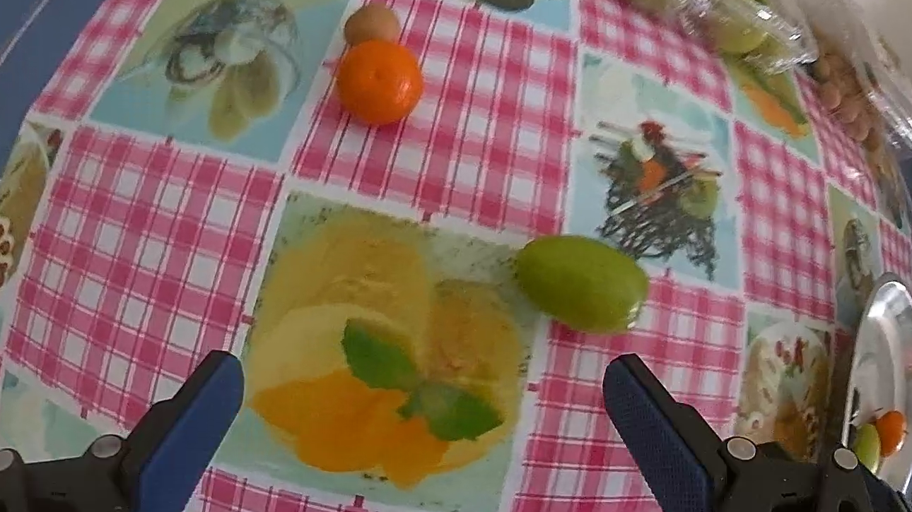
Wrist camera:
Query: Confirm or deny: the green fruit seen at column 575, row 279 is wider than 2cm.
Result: Yes
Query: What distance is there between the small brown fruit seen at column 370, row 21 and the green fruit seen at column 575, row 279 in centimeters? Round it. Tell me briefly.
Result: Best guess: 14cm.
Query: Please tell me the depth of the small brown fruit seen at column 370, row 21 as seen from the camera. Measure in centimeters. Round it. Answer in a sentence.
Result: It's roughly 18cm from the lens.
